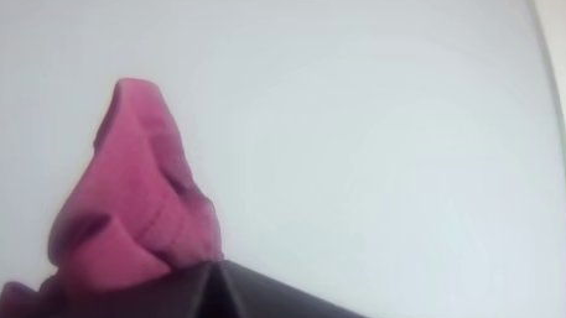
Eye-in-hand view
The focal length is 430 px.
- Estimate the distance from the camera to the surface at (x=77, y=14). [cm]
= 53.2
- So how far is the surface at (x=518, y=115) from the surface at (x=27, y=105) in cm?
= 70.0
- Need depth of the surface at (x=27, y=105) from the camera. [cm]
= 52.6
- Find the distance between the surface at (x=463, y=228) and the camera. [cm]
= 53.2
- Determine the distance from the surface at (x=522, y=269) to the surface at (x=460, y=295). [cm]
= 10.8
- camera to the surface at (x=522, y=269) distance pls
[cm]
= 53.3
